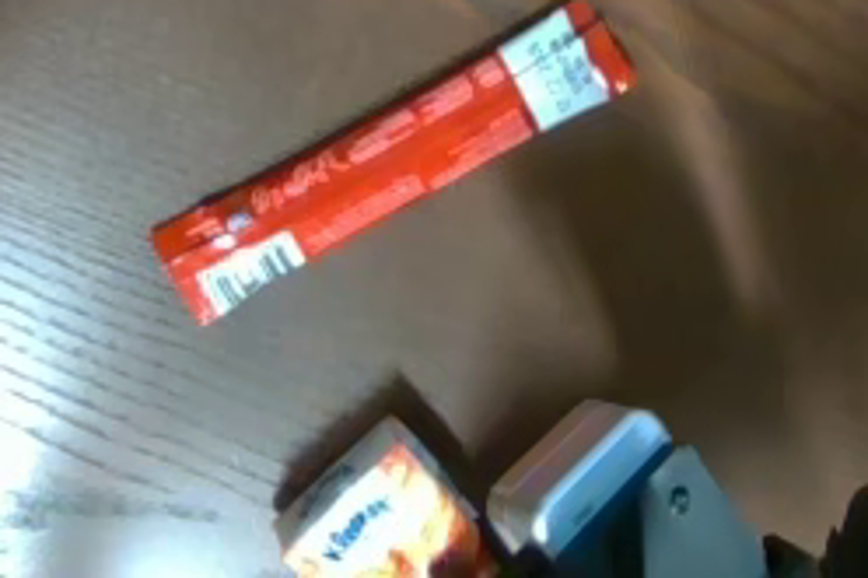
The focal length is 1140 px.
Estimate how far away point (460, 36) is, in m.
0.361
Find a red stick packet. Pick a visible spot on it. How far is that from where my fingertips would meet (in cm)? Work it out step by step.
Where the fingertips would meet: pixel (332, 547), depth ~ 9.5 cm
Red stick packet: pixel (540, 75), depth ~ 35.8 cm
Ahead = object depth - fingertip depth = 35.8 - 9.5 = 26.3 cm
Right of the fingertips ~ 6.3 cm
Down from the fingertips ~ -5.5 cm
Straight-line distance = sqrt(ahead**2 + right**2 + down**2) = sqrt(26.3**2 + 6.3**2 + (-5.5)**2) = 27.6 cm
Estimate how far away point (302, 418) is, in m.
0.375
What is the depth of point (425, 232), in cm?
37.0
